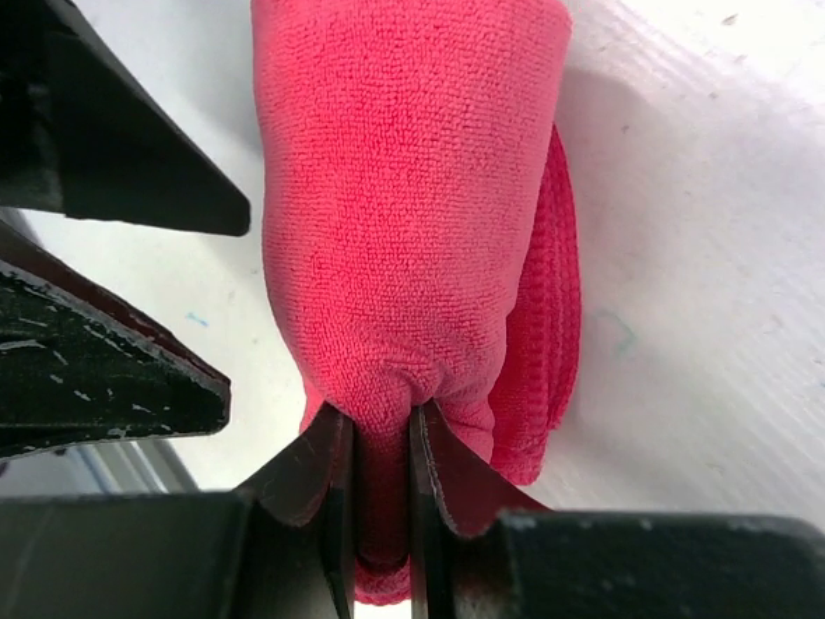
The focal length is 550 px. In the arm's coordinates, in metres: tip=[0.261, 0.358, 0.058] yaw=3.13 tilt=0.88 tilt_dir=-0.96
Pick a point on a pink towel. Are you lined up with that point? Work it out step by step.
Pink towel: pixel (415, 165)
Where the gripper would land, going straight down: (468, 362)
Offset right in the picture: about 0.025 m (measured in the arm's xy plane; from this camera angle, the point appears left of the landing spot)
Offset up in the picture: about 0.057 m
Picture right, in the arm's axes = (cos(yaw), sin(yaw)) = (cos(3.13), sin(3.13)) = (-1.000, 0.012)
Picture up, in the arm's axes = (-sin(yaw), cos(yaw)) = (-0.012, -1.000)
Move = offset right * picture right + offset up * picture up = 0.025 * (-1.000, 0.012) + 0.057 * (-0.012, -1.000) = (-0.026, -0.057) m
New position = tip + move = (0.261, 0.358) + (-0.026, -0.057) = (0.235, 0.301) m
Length of the move = sqrt((-0.026)^2 + (-0.057)^2) = 0.063 m
Lined up (within 0.02 m)? 0.063 >= 0.02, so no
